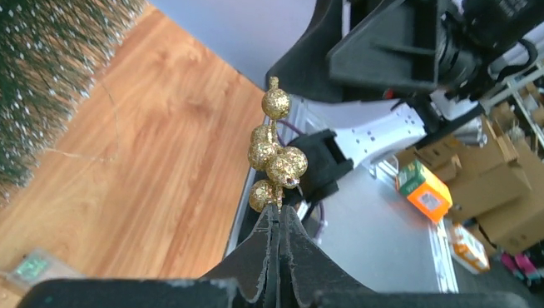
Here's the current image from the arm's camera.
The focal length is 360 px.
**Question:** Which has the larger distance to the camera, the spot at <300, 72> or the spot at <247, 134>? Answer in a sentence.
**Answer:** My answer is the spot at <247, 134>.

**Question:** Which has the larger distance to the camera, the gold berry sprig @ <276, 155> or the spot at <103, 108>? Answer in a sentence.
**Answer:** My answer is the spot at <103, 108>.

**Question:** Which has the larger distance to the camera, the spot at <87, 99> or the spot at <538, 274>? Answer in a sentence.
**Answer:** My answer is the spot at <538, 274>.

**Question:** Which has the larger distance to the camera, the spot at <54, 165> or the spot at <3, 141>? Answer in a sentence.
**Answer:** My answer is the spot at <54, 165>.

**Question:** What is the distance between the gold berry sprig @ <276, 155> and the spot at <538, 274>, measured point to point? Answer in a sentence.
**Answer:** The distance is about 4586 mm.

